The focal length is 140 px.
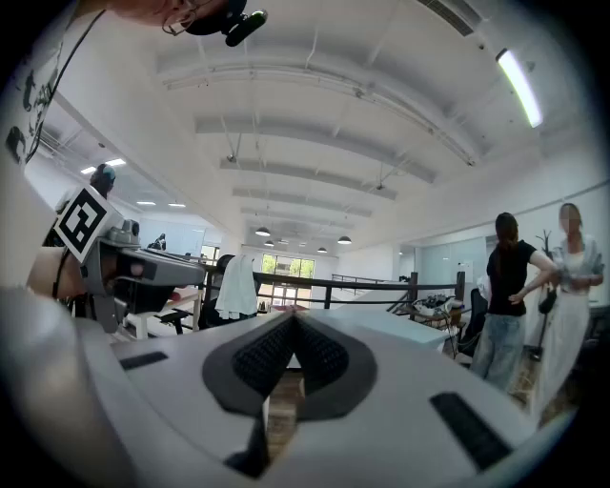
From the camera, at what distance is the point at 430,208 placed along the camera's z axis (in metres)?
3.16

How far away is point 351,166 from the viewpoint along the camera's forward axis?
339.1 cm

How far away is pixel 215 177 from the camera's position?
151.43 inches

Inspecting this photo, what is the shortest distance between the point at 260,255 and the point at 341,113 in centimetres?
592.6

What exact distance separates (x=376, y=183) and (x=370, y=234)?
243.0 centimetres

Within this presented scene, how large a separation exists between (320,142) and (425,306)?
3.16 metres

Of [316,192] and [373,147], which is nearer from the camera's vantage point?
[373,147]

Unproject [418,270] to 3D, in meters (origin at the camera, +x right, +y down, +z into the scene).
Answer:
(4.685, 1.053, 4.663)

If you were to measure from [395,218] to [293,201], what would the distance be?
3.77m

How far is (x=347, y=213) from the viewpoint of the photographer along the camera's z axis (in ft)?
18.67

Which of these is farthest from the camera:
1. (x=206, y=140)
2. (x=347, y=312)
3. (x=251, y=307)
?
(x=206, y=140)

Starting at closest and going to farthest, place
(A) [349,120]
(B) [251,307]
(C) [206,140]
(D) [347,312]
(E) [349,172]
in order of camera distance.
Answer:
(B) [251,307]
(D) [347,312]
(A) [349,120]
(C) [206,140]
(E) [349,172]

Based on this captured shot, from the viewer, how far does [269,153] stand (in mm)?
3276

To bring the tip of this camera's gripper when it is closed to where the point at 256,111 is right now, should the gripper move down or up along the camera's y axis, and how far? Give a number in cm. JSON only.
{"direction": "up", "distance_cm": 241.9}

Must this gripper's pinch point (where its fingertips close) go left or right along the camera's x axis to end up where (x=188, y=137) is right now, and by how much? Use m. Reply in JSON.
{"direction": "left", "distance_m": 2.340}

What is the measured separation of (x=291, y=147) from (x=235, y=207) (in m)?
3.83

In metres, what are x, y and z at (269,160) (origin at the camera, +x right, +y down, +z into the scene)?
(-0.823, -2.251, 3.553)

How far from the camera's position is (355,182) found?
4.09 meters

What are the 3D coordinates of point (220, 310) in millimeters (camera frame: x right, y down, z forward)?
(-643, 545, 1028)

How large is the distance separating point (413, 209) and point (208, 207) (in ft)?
20.67

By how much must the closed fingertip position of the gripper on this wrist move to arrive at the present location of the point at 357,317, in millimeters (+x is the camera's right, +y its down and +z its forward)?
(517, 599, 1021)

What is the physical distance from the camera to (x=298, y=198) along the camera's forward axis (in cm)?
530.4

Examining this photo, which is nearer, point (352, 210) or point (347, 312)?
point (347, 312)

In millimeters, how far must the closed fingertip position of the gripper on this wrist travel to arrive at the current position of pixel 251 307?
1140

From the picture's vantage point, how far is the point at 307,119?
2176 mm

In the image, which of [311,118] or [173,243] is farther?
[173,243]

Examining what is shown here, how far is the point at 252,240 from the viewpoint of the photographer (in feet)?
21.63
